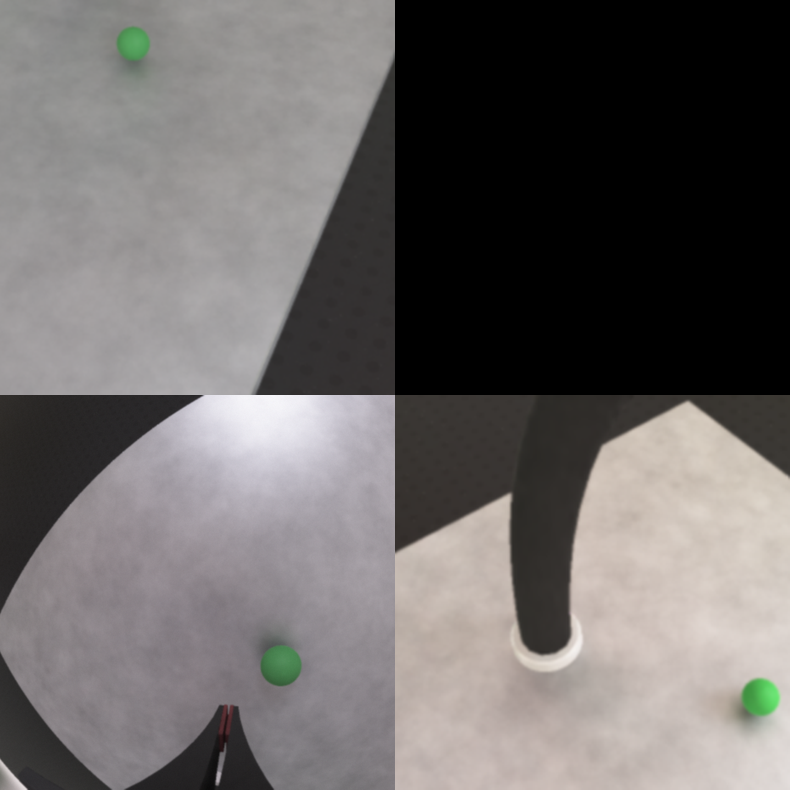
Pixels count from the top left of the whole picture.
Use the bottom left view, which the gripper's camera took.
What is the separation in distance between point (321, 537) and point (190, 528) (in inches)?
5.50

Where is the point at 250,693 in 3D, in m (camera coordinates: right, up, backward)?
(0.060, -0.123, -0.261)

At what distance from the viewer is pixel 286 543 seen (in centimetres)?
22.5

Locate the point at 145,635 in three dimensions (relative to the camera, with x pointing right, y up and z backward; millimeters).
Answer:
(-65, -52, -279)

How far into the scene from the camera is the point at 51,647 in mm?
327

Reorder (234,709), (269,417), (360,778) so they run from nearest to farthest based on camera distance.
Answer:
(234,709)
(269,417)
(360,778)

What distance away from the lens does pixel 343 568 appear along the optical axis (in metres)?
0.214

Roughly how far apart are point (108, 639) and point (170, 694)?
0.107 metres

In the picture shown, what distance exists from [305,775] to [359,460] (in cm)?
46.0

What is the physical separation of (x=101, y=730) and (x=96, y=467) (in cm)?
104.6

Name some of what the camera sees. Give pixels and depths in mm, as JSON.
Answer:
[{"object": "ball", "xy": [280, 665], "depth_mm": 205}]

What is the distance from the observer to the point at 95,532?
10.83 inches

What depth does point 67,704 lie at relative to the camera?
34.5cm

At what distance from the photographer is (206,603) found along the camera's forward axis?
0.255 m

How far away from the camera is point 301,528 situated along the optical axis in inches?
8.61

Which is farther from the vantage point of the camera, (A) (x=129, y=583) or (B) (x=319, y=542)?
(A) (x=129, y=583)

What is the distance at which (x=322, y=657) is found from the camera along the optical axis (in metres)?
0.234

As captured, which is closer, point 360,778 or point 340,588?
point 340,588
